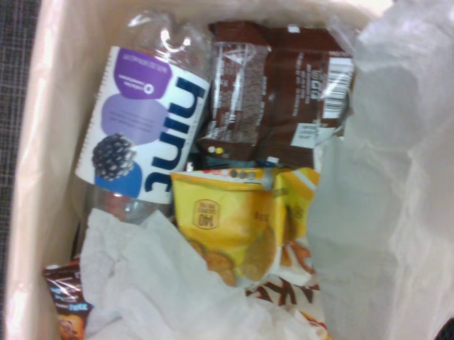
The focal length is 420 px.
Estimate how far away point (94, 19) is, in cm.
28.3
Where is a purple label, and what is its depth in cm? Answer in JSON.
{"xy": [142, 76], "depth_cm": 27.0}
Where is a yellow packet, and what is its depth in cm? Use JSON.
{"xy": [224, 205], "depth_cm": 28.7}
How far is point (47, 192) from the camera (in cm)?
25.5
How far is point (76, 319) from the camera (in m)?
0.261
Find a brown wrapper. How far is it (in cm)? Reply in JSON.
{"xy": [282, 79], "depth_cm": 30.4}
